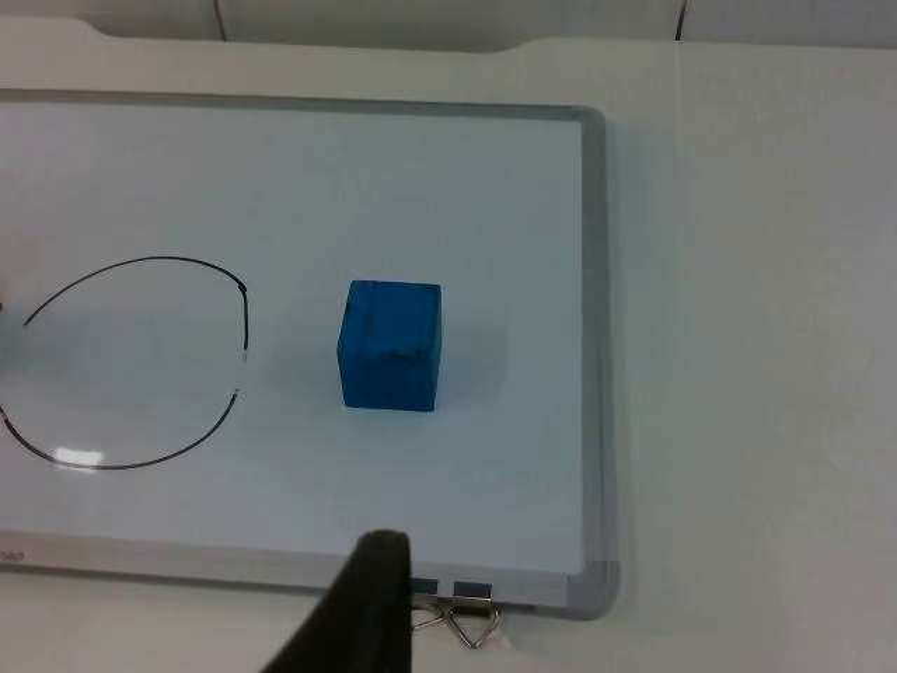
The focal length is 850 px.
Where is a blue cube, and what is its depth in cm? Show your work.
Position in the image: (390, 335)
Endpoints: (386, 408), (393, 282)
Apparent span = √((393 - 386)² + (408 - 282)²) = 126 px
Real span ≈ 6.7 cm
Distance from the camera = focal length × real span / apparent span = 850 × 6.7 / 126 = 45.2 cm
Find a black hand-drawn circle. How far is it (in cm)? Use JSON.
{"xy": [48, 456], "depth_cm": 45.0}
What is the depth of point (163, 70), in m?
0.686
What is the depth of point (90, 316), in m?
0.511
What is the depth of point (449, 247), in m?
0.534
